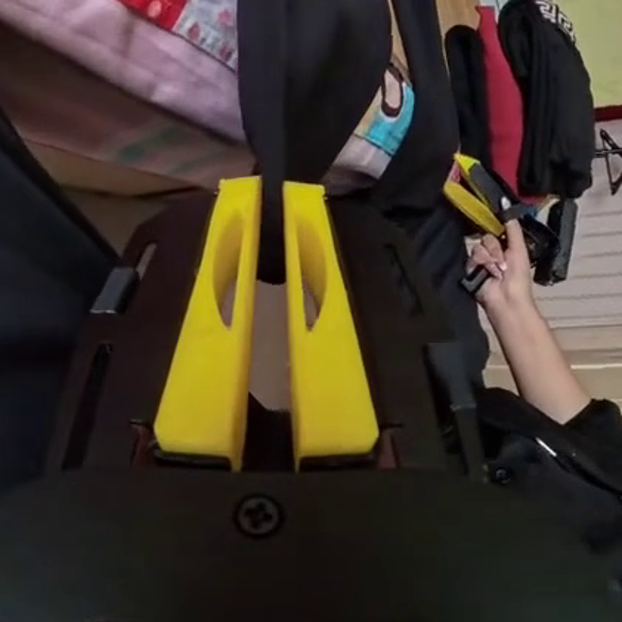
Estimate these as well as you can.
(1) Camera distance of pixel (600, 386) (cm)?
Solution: 154 cm.
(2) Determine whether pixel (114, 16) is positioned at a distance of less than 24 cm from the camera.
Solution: Yes.
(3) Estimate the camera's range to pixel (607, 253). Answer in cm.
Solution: 232 cm.
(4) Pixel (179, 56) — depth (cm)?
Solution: 19 cm.
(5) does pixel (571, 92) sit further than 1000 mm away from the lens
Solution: No.
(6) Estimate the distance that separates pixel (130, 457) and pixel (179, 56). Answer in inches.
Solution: 8 in.
